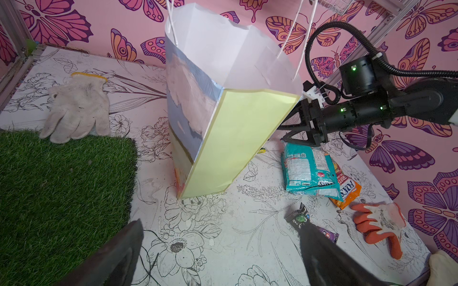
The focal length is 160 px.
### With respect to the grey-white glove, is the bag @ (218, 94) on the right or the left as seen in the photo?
Right.

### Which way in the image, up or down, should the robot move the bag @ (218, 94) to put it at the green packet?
Down.

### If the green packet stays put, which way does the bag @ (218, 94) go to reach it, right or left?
Right.

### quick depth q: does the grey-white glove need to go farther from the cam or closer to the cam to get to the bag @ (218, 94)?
Closer.

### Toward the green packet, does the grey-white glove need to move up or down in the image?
Down.

